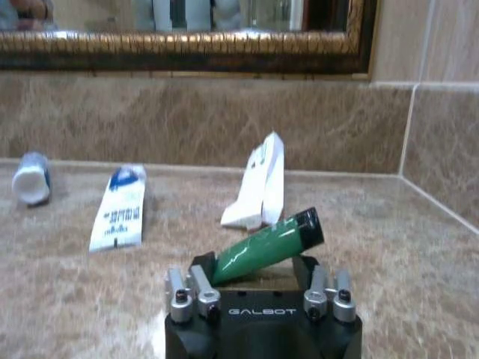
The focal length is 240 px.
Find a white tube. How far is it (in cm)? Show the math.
Position in the image: (120, 206)
Edges: (99, 207), (143, 210)
Size in pixels = √((143 - 99)² + (210 - 207)²) = 44 px
Real size ≈ 5.3 cm
Distance = focal length · real size / size in pixels = 240 · 5.3 / 44 = 28.9 cm
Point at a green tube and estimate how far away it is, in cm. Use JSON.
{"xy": [263, 245], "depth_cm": 20.5}
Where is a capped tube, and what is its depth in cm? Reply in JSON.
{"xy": [31, 179], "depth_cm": 30.9}
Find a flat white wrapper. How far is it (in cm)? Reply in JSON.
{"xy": [258, 183], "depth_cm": 31.8}
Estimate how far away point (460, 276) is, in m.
0.22
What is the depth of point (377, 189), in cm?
38.5
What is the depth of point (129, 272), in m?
0.22
